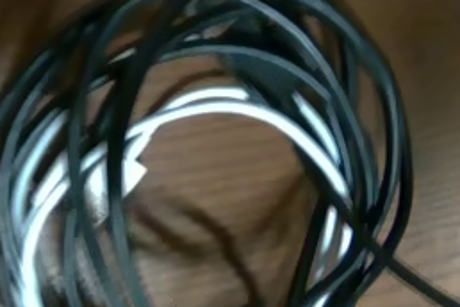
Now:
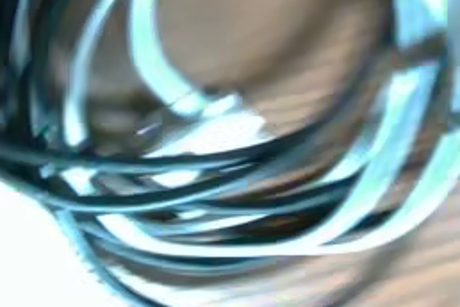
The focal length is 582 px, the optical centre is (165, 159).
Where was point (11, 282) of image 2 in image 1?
out of view
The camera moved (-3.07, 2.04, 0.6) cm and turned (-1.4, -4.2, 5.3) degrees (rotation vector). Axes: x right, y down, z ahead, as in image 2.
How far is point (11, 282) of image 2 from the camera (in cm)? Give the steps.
In image 1: out of view, so can't triangulate
Depth by eye ≈ 15.6 cm
